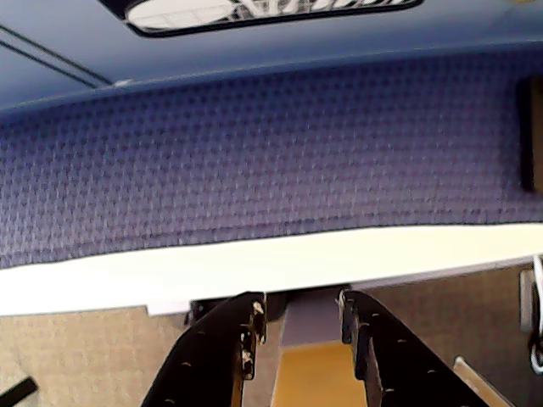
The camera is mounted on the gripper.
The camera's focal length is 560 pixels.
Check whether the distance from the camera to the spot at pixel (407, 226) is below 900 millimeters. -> Yes.
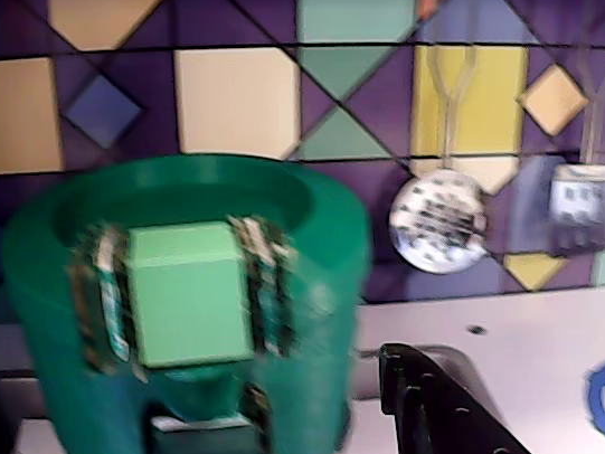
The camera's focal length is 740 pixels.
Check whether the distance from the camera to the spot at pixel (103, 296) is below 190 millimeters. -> Yes.
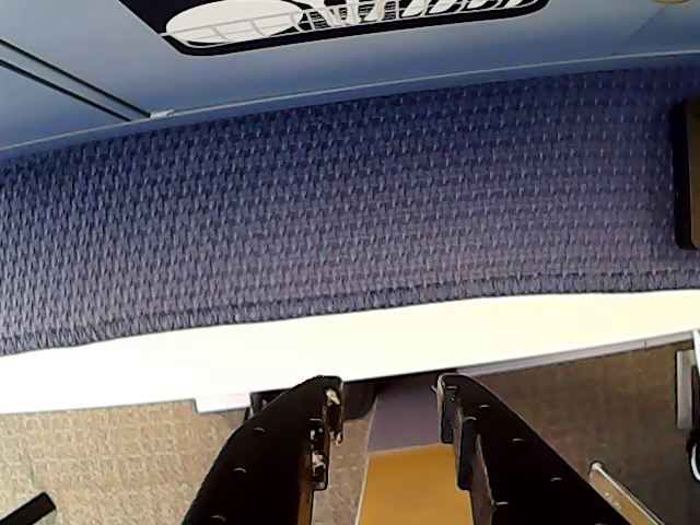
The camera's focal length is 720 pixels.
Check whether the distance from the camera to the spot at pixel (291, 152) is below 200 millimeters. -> No.
